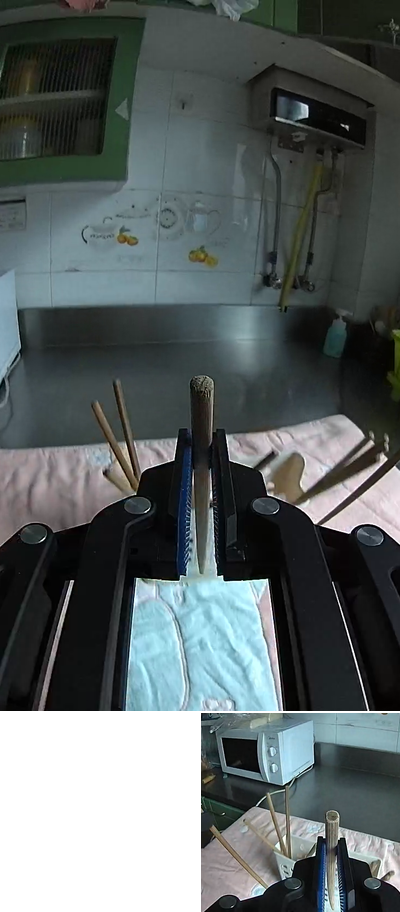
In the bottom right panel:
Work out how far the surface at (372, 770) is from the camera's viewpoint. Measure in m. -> 1.027 metres
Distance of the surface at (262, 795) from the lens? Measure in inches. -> 34.9 inches
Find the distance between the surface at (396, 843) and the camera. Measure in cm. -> 56.1 centimetres
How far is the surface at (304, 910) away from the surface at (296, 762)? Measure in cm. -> 93.1 centimetres
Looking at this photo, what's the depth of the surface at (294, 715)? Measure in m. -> 1.096 metres
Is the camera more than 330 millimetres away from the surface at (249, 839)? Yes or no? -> yes
